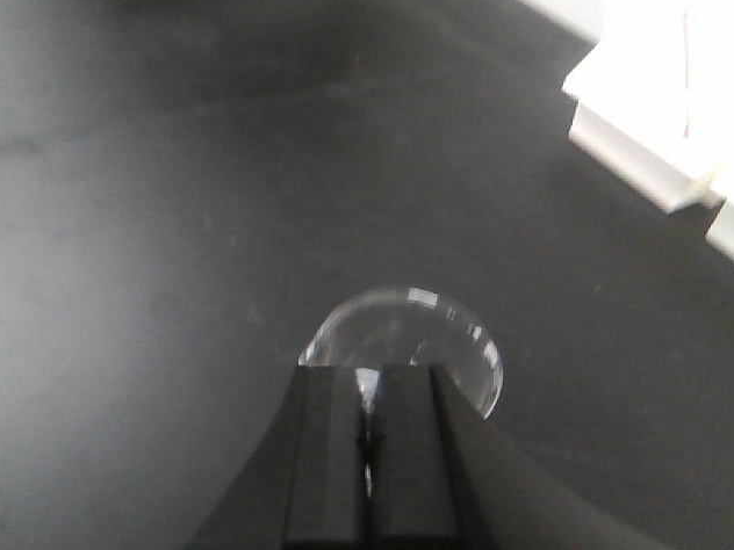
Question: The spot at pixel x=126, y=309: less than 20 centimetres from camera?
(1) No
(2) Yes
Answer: 1

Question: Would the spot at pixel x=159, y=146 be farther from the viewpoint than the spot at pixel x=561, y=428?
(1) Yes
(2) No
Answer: 1

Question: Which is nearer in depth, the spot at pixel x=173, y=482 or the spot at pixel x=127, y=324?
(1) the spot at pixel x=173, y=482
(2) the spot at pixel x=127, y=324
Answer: 1

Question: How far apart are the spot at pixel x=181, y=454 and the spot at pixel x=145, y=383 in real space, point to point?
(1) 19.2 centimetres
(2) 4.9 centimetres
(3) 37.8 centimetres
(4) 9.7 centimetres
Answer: 2

